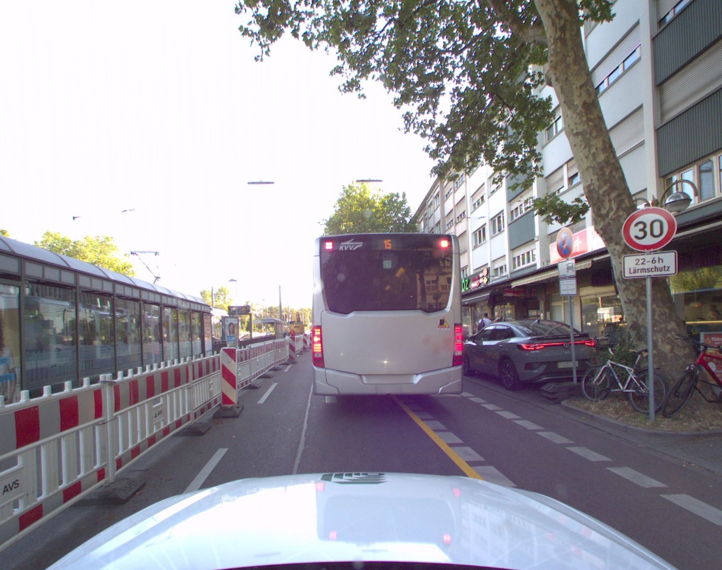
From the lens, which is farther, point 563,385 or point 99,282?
point 99,282

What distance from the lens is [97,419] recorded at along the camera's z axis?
3.25m

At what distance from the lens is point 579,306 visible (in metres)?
17.1

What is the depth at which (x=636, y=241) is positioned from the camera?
5675mm

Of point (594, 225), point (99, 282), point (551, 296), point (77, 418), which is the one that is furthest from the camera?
point (551, 296)

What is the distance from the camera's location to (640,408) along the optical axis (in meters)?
5.73

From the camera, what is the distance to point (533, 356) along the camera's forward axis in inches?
329

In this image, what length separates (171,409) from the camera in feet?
16.0

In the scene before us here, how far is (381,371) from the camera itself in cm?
627

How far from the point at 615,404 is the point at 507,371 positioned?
2.87 metres

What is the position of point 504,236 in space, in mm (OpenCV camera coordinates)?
(8880, -2866, 24973)

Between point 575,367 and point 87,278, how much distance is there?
9.76 meters

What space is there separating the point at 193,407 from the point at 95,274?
4.32 metres

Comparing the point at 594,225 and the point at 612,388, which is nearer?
the point at 612,388

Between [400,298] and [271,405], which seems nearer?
[400,298]

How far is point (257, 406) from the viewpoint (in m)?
7.25

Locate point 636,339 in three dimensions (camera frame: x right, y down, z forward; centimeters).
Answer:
(420, 85, 606)

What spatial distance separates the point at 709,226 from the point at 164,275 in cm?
4959

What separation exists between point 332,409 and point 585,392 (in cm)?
472

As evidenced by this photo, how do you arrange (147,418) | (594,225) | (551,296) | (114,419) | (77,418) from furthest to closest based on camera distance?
(551,296), (594,225), (147,418), (114,419), (77,418)

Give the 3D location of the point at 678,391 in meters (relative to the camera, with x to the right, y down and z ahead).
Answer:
(4.44, 1.49, 5.50)

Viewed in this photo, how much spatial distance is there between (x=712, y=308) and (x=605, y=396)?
13.8 m

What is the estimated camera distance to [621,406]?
20.2 feet
